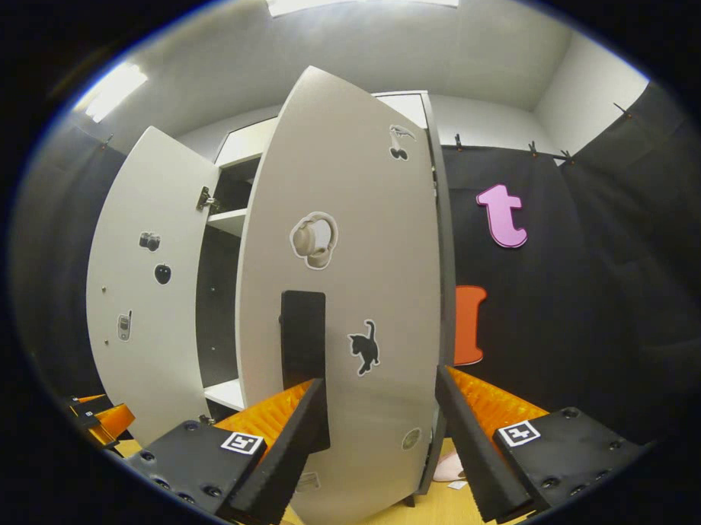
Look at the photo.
Of pixel (509, 226) and pixel (459, 398), the one in front from the camera's view is pixel (459, 398).
Seen from the camera, pixel (561, 256) lies at a depth of 621 mm.
Along the camera's viewing axis, pixel (216, 216) is 487 mm out.
